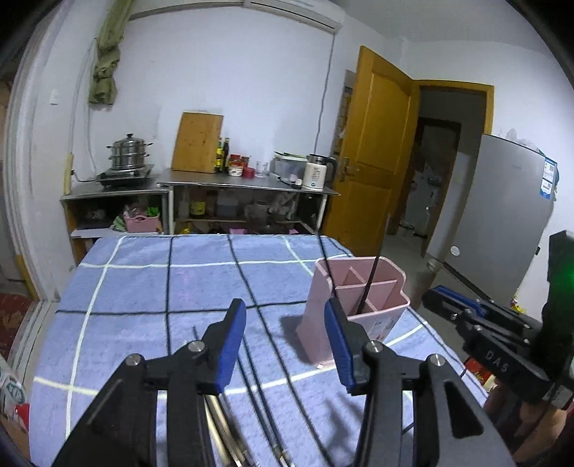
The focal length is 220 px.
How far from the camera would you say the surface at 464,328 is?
Roughly 0.11m.

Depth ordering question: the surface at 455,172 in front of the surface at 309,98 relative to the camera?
No.

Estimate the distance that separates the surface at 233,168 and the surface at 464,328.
Roughly 1.54m.

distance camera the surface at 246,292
Roughly 0.42m.

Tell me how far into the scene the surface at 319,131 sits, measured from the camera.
Roughly 1.68m.

